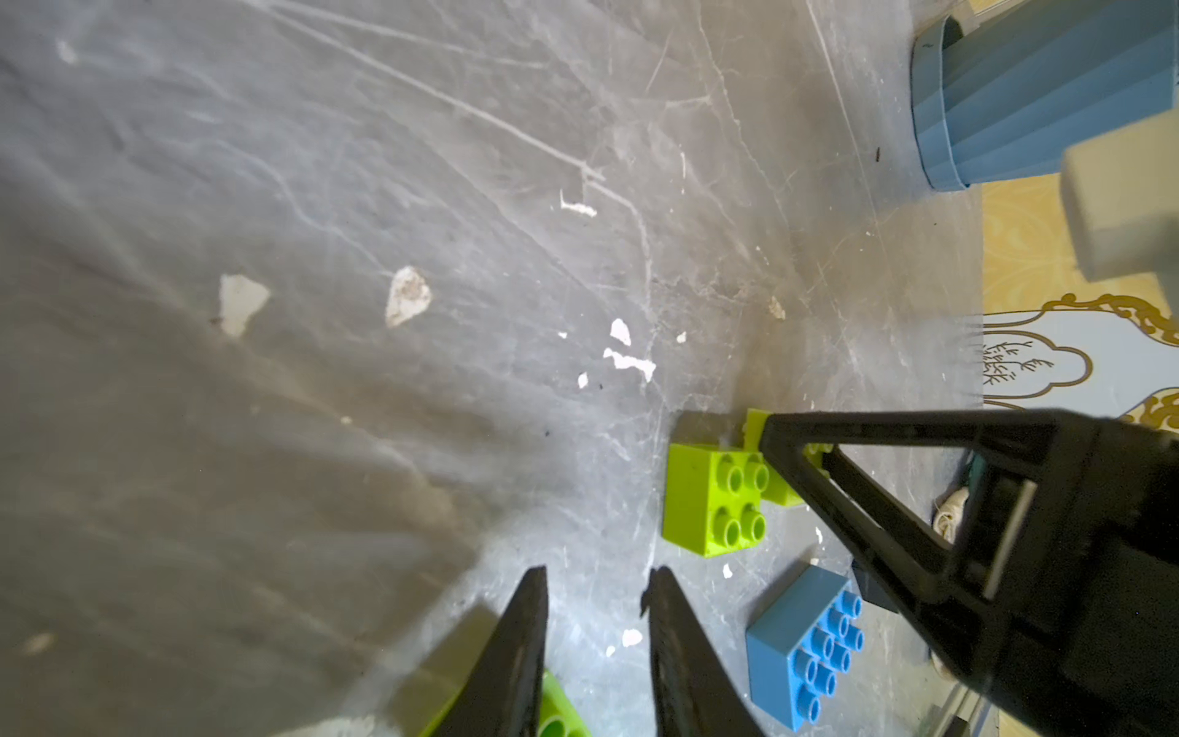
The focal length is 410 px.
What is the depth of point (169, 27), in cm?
7.1
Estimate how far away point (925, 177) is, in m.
0.363
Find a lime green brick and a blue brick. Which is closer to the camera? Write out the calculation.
Lime green brick: pixel (714, 523), depth ≈ 13.6 cm
Blue brick: pixel (804, 640), depth ≈ 17.1 cm
Compare the depths: 13.6 < 17.1
Closer: lime green brick
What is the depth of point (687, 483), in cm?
14.0
